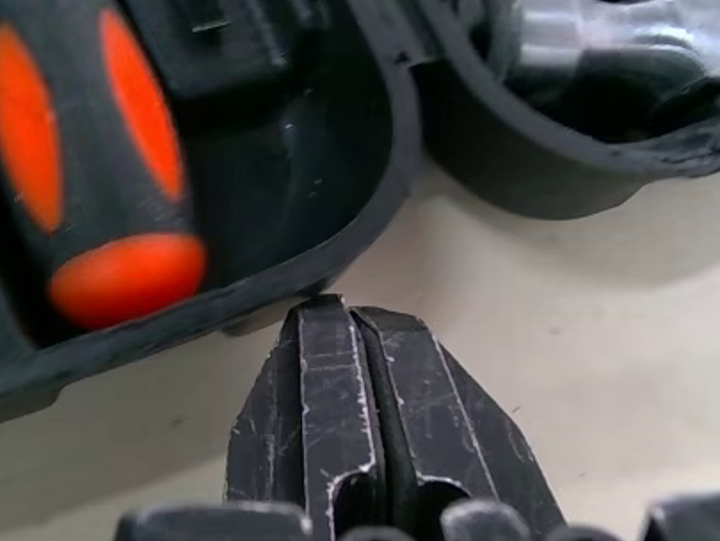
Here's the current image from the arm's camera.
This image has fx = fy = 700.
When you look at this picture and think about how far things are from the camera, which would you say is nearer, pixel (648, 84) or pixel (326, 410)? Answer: Looks like pixel (326, 410).
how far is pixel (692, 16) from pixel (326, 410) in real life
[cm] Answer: Somewhere around 11.5 centimeters.
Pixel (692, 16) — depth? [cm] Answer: I'd estimate 14.1 centimeters.
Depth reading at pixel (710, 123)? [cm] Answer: 13.3 centimeters, roughly.
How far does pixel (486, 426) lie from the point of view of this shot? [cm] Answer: 7.1 centimeters or so.
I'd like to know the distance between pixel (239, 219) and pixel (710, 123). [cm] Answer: Approximately 8.5 centimeters.
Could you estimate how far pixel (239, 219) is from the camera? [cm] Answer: Looks like 12.2 centimeters.
